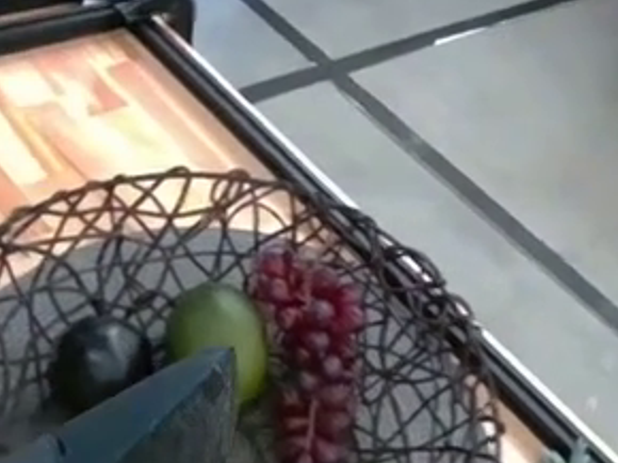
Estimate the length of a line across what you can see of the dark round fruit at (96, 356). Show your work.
Physical span: about 5.8 cm
Edge pixels: (49, 383), (141, 333)
Span in the image = sqrt((141 - 49)^2 + (383 - 333)^2) = 105 px
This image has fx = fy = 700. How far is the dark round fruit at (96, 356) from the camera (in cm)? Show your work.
Distance from the camera = focal length * physical span / span in the image = 700 * 5.8 / 105 = 38.7 cm
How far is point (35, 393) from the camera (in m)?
0.43
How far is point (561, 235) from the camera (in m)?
2.04
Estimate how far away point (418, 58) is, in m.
2.44
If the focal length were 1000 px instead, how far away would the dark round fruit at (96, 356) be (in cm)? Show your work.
Distance from the camera = focal length * physical span / span in the image = 1000 * 5.8 / 105 = 55.2 cm
